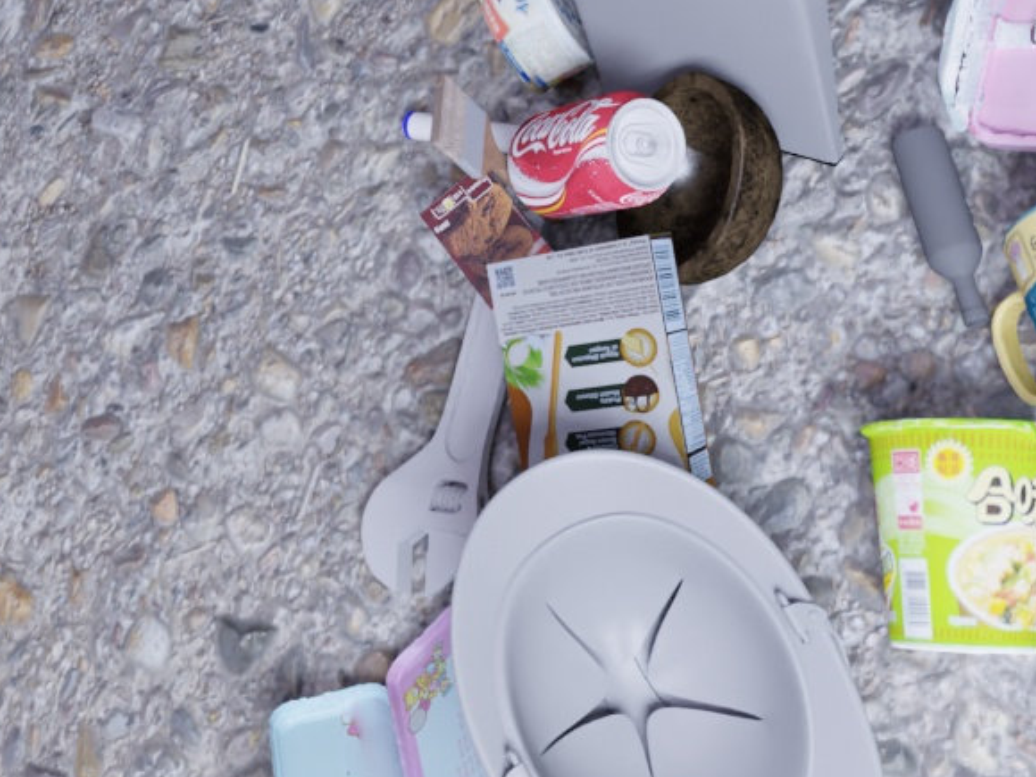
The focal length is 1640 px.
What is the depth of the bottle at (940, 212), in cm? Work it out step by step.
Edge pixels: (911, 123), (978, 327)
True span ≈ 11.5 cm
Span in pixels = √((978 − 911)² + (327 − 123)²) = 215 px
Distance from the camera = focal length × true span / span in pixels = 1640 × 11.5 / 215 = 87.7 cm
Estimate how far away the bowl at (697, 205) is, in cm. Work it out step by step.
Edge pixels: (741, 89), (681, 283)
True span ≈ 11.6 cm
Span in pixels = √((741 − 681)² + (283 − 89)²) = 203 px
Distance from the camera = focal length × true span / span in pixels = 1640 × 11.6 / 203 = 93.7 cm
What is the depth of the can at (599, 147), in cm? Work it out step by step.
Edge pixels: (509, 180), (686, 136)
True span ≈ 10.4 cm
Span in pixels = √((686 − 509)² + (180 − 136)²) = 182 px
Distance from the camera = focal length × true span / span in pixels = 1640 × 10.4 / 182 = 93.7 cm
